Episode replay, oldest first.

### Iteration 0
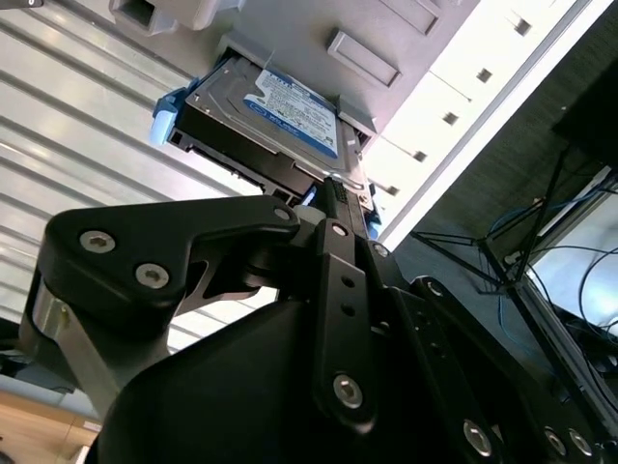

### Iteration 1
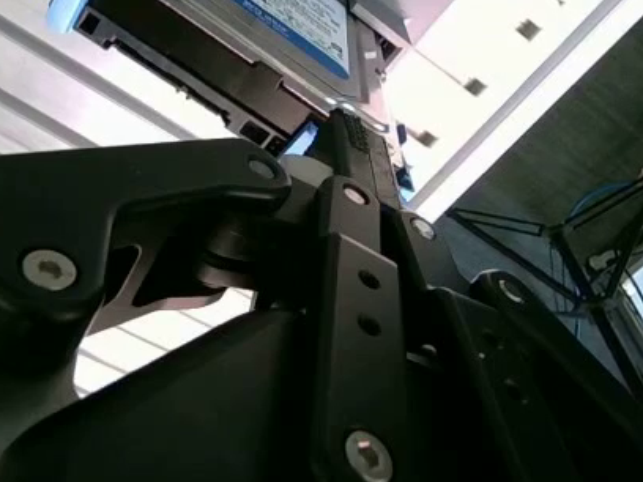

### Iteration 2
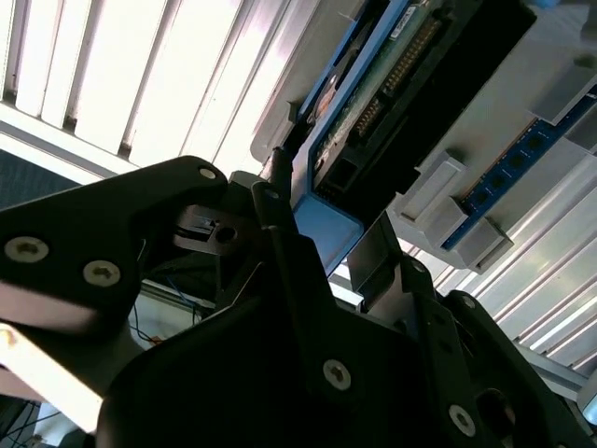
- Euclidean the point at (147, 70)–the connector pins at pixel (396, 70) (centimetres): 20
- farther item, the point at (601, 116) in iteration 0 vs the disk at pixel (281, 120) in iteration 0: point at (601, 116) in iteration 0
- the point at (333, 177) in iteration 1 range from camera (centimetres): 12
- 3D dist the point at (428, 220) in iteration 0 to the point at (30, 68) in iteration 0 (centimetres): 122
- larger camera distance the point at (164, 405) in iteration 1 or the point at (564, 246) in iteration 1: point at (564, 246) in iteration 1
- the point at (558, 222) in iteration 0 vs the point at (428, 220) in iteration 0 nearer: point at (558, 222) in iteration 0
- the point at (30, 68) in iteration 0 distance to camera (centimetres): 30
